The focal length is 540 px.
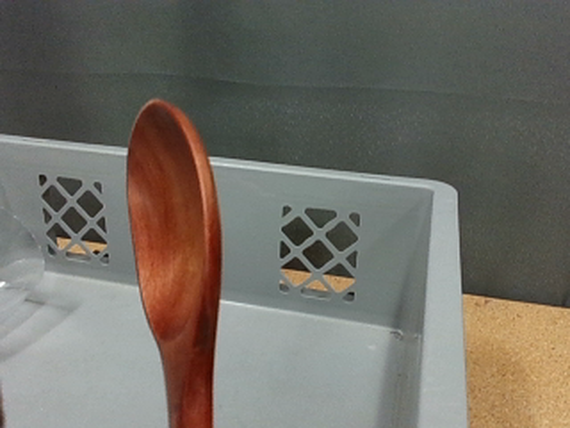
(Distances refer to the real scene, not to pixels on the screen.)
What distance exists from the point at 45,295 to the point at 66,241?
0.06 metres

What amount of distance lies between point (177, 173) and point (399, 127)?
1.380 ft

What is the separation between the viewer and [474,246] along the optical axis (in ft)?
1.81

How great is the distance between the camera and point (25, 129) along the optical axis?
24.49 inches

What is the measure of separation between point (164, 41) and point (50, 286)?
260mm

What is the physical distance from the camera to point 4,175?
466 millimetres

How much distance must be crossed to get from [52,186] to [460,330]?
1.227 ft

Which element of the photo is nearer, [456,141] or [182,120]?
[182,120]

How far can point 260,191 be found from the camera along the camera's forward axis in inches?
16.15

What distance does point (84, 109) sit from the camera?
596mm

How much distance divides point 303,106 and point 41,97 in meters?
0.29

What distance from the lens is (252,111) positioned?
549 millimetres

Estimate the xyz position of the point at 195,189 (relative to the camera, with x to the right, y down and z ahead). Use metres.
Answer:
(-0.022, -0.005, 0.122)

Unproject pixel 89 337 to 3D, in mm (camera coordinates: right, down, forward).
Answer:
(-149, 91, 400)

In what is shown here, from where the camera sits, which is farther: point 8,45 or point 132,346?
point 8,45

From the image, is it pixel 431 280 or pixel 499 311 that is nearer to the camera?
pixel 431 280

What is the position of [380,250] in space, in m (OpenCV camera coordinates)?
(0.064, 0.028, 0.402)

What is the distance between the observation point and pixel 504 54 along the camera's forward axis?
481 millimetres

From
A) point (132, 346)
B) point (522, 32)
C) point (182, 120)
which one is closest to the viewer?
point (182, 120)

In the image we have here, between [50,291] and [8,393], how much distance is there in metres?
0.13

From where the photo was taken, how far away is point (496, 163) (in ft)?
1.70

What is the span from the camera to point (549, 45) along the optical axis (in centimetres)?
47.1

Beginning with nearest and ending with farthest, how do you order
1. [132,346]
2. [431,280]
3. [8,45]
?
[431,280], [132,346], [8,45]
